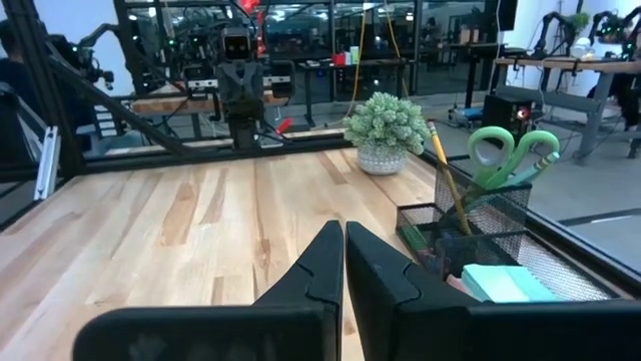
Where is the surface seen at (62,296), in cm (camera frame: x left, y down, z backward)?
(27.3, 12.6, -34.3)

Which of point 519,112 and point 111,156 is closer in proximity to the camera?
point 111,156

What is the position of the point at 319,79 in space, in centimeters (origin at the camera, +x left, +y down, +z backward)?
(-0.2, -138.2, -459.3)

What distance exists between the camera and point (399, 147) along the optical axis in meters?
0.56

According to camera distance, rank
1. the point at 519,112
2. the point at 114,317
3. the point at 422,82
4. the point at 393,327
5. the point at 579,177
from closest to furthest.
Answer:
the point at 114,317, the point at 393,327, the point at 579,177, the point at 519,112, the point at 422,82

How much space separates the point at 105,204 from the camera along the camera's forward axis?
1.800 ft

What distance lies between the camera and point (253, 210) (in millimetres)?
510

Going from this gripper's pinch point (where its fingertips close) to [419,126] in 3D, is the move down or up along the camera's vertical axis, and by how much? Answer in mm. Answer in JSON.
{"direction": "up", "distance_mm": 105}

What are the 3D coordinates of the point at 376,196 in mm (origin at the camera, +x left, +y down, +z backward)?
(-93, 30, -540)

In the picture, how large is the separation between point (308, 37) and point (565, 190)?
342.6 centimetres

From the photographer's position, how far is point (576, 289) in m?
0.32

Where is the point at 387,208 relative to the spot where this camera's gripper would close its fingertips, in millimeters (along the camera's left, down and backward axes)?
(-93, 28, -392)

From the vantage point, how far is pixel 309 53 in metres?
4.45

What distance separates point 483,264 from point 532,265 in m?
0.06

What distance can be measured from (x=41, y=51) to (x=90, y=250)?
41.7 cm

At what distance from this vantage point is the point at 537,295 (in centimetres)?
29.7

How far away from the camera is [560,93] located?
293.4 cm

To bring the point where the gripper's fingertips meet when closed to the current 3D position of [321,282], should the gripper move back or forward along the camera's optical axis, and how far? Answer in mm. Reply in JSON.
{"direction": "back", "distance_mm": 44}

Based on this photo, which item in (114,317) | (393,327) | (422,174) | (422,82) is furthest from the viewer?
(422,82)

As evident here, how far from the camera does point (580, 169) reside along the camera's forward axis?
267.6 centimetres

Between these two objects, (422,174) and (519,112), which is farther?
(519,112)

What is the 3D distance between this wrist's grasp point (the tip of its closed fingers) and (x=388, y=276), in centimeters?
4.0

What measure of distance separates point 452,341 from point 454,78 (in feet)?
16.87

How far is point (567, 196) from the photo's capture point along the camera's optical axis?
2.29 meters

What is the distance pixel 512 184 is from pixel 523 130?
10.784 feet

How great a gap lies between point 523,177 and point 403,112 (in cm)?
26.4
